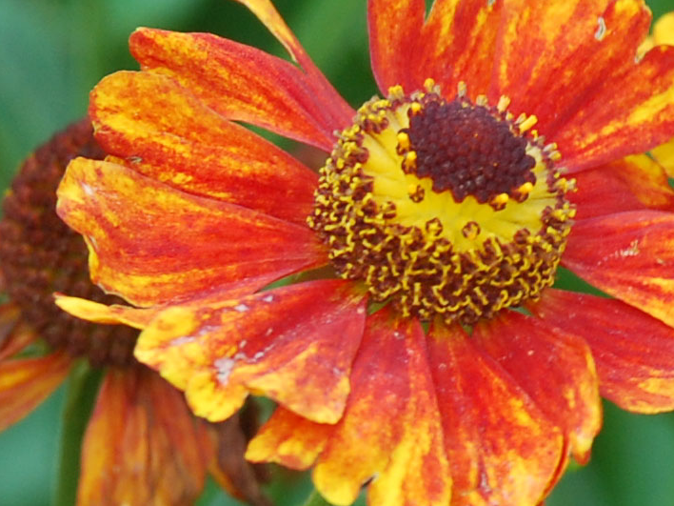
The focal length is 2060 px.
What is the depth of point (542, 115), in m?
0.15
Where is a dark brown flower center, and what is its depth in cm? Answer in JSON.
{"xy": [55, 254], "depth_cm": 15.8}
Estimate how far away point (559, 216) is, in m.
0.15
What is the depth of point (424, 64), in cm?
15.1
